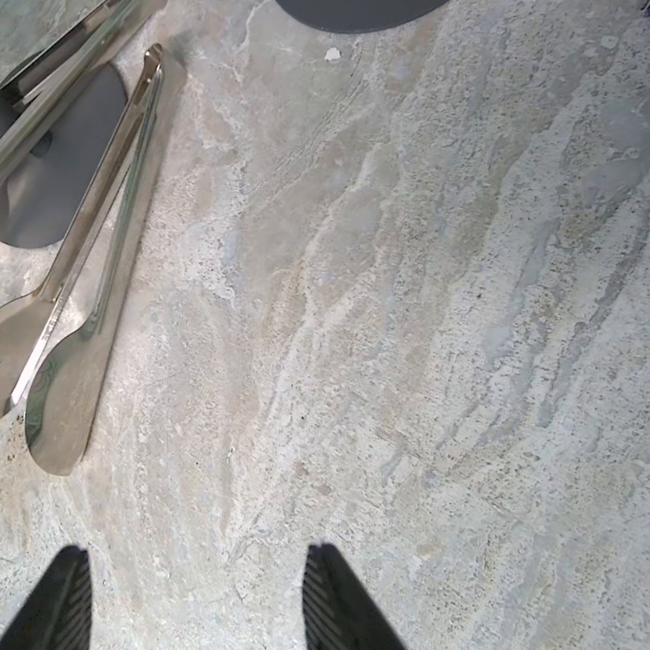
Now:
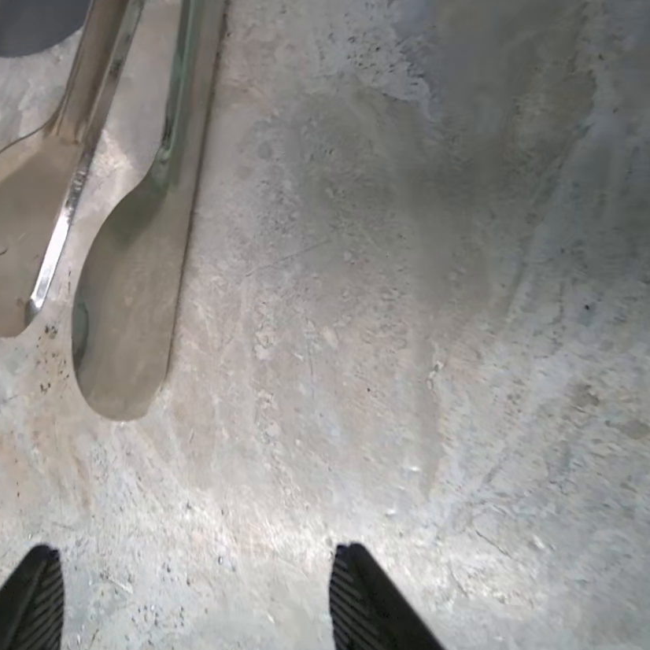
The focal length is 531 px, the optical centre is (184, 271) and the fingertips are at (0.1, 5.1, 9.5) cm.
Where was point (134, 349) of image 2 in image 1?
[72, 434]
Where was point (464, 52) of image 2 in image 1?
[251, 277]
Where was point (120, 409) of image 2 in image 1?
[56, 473]
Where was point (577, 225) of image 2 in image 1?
[298, 372]
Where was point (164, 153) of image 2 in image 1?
[94, 312]
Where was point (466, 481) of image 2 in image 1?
[244, 523]
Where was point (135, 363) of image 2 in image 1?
[72, 443]
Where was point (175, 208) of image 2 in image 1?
[101, 346]
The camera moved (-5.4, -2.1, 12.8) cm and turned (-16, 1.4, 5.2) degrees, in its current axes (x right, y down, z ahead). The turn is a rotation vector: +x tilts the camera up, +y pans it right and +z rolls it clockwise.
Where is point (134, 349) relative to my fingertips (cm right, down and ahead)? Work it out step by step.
In image 1: (72, 434)
Lens distortion: small, but non-square pixels can throw off triangulation
Depth by eye: about 18.9 cm
Right of the camera: about -1.8 cm
Down from the camera: about 2.6 cm
From the fingertips = (right, down, depth) - fingertips = (-1.8, 2.6, 18.9) - (0.1, 5.1, 9.5) = (-1.9, -2.5, 9.4) cm
Would the fingertips close on that exact spot? no
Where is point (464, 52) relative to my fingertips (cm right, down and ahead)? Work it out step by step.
In image 1: (251, 277)
Lens distortion: small
With the camera's turn undone = (251, 277) rotated by (16, -1.4, -5.2) degrees = (233, 120)
Shift in x = 233 - 464 = -231 px
Pixels from centre = 233 - 184 = 49 px
Depth = (focal length * move right - pixels from centre * move ahead) / shift = (531 * (-5.4) - 49 * 12.8) / (-231) = (-2867.4 - 627.2) / (-231) = -3494.6 / (-231) = 15.1 cm
Right of the camera: about 7.9 cm
Down from the camera: about -5.9 cm
From the fingertips = (right, down, depth) - fingertips = (7.9, -5.9, 15.1) - (0.1, 5.1, 9.5) = (7.8, -11.0, 5.6) cm
Would the fingertips close on that exact spot? no
